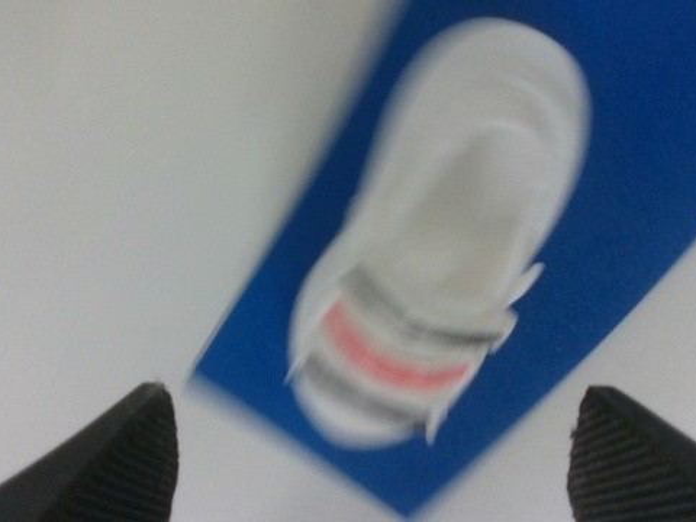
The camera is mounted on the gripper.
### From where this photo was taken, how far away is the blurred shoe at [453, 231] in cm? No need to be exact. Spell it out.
Nineteen centimetres

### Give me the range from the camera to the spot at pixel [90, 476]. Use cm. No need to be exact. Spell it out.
Eight centimetres

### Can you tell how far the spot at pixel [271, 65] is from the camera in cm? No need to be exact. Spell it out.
Eighteen centimetres

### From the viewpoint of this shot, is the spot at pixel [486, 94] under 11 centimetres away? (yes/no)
No

